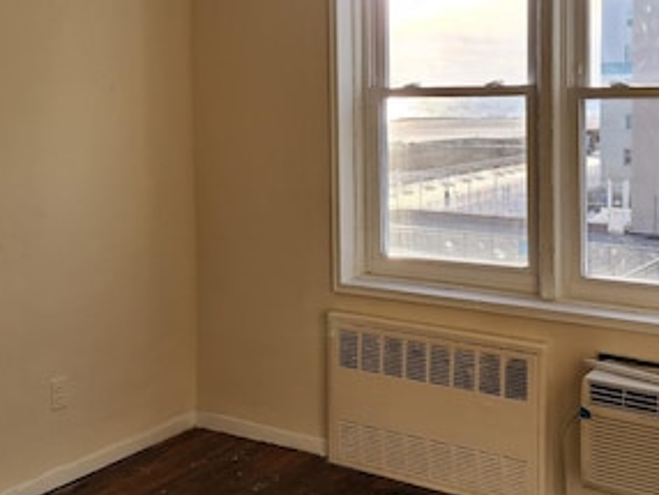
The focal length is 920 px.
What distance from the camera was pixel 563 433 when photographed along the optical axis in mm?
3272

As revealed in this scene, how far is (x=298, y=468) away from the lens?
3768 mm

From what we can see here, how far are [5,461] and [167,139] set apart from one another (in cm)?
140

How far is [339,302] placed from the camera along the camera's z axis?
3.77 meters

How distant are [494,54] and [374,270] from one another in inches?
40.5

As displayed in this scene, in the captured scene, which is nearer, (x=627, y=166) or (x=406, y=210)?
(x=627, y=166)

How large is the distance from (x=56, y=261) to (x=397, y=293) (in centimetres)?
130

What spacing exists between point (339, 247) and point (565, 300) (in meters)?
0.92

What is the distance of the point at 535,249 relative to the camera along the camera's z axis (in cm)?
340

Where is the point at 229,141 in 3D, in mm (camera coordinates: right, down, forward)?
(-432, -460, 3950)

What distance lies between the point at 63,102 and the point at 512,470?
83.7 inches

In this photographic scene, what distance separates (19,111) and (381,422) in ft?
5.87

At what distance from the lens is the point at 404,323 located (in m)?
3.57

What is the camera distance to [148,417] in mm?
4015

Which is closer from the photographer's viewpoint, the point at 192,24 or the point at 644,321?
the point at 644,321

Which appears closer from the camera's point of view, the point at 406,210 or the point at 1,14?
the point at 1,14

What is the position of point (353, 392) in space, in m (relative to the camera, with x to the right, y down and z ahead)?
(0.10, 0.56, 3.71)

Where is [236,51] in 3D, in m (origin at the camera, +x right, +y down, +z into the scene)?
(-0.40, -0.84, 3.87)

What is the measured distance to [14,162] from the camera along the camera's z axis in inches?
130

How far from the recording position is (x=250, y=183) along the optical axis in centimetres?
392

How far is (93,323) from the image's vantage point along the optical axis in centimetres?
371
